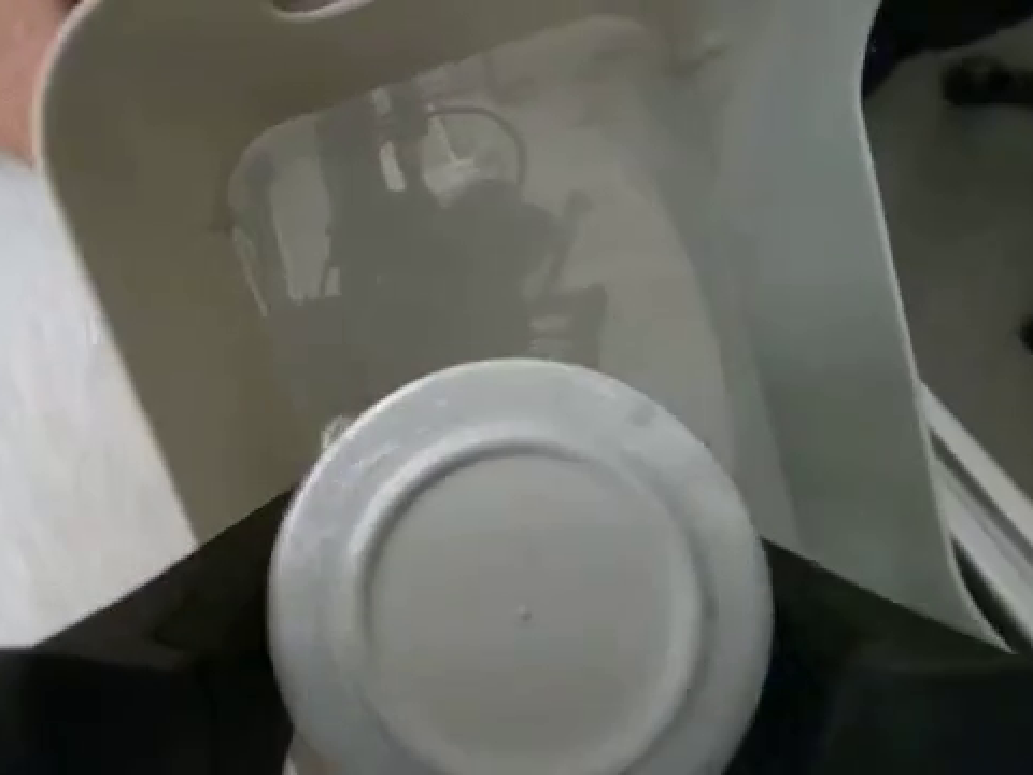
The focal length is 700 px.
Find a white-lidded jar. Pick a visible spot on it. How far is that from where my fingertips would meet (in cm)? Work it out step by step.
Where the fingertips would meet: pixel (480, 515), depth ~ 11.0 cm
White-lidded jar: pixel (524, 586), depth ~ 6.3 cm
Ahead = object depth - fingertip depth = 6.3 - 11.0 = -4.7 cm
Right of the fingertips ~ 0.0 cm
Down from the fingertips ~ -0.2 cm
Total distance = sqrt(ahead**2 + right**2 + down**2) = sqrt((-4.7)**2 + 0.0**2 + (-0.2)**2) = 4.7 cm
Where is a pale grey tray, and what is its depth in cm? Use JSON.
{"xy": [153, 323], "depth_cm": 13.2}
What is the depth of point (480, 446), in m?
0.064
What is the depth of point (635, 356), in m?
0.195
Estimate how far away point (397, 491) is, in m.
0.064
